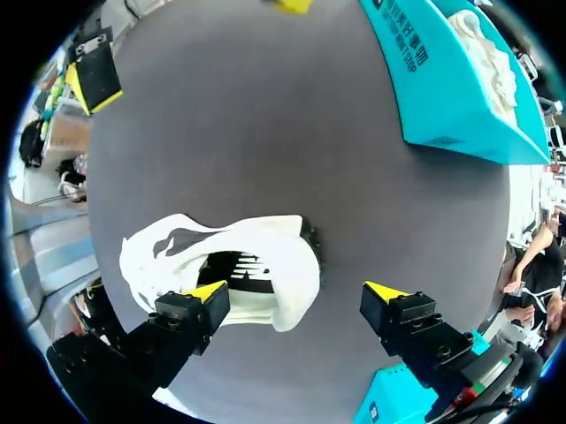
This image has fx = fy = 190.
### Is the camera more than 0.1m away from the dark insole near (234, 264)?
yes

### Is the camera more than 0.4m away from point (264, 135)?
no

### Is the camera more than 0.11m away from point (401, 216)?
yes

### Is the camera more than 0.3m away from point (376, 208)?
no

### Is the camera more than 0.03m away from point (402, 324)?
yes

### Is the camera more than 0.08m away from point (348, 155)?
yes

